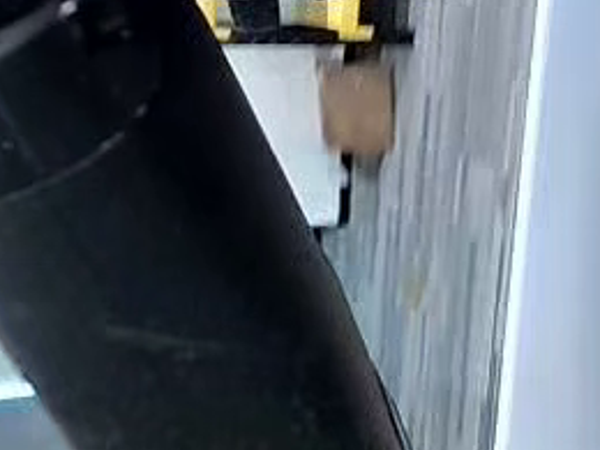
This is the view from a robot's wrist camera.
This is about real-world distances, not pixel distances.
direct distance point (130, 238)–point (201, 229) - 0.007 m
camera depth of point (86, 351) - 0.067 m
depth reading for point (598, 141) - 0.533 m
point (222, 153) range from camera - 0.065 m
